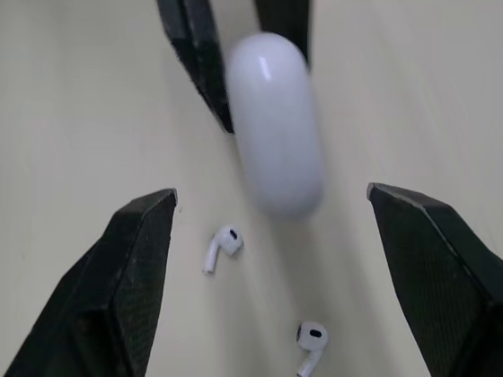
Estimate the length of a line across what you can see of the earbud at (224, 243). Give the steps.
Physical size ~ 2.5 cm
Opposite edges: (204, 264), (237, 231)
Apparent size = sqrt((237 - 204)**2 + (264 - 231)**2) = 47 px
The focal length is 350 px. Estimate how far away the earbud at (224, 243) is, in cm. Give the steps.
Distance = focal length * physical size / apparent size = 350 * 2.5 / 47 = 18.6 cm
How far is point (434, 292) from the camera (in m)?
0.070
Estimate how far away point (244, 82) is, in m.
0.094
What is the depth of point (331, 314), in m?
0.183
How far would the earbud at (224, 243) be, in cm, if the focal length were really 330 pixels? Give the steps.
Distance = focal length * physical size / apparent size = 330 * 2.5 / 47 = 17.6 cm
